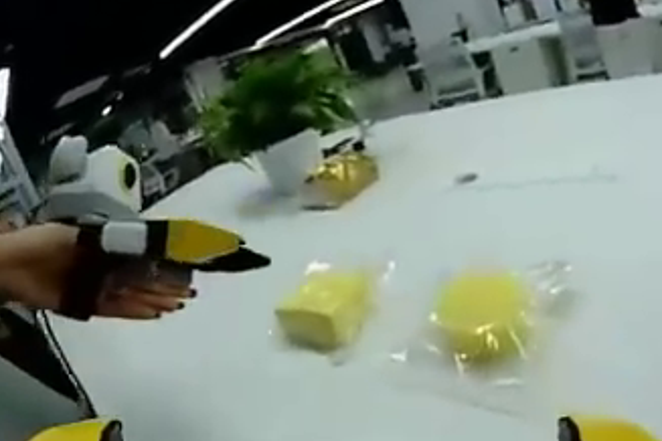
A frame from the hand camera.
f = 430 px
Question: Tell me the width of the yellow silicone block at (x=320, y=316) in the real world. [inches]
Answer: Roughly 3.7 inches.

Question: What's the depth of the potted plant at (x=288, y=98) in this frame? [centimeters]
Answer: 88.6 centimeters.

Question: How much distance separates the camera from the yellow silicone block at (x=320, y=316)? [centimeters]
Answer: The depth is 39.7 centimeters.

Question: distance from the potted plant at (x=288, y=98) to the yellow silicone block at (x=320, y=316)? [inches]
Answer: roughly 24.6 inches

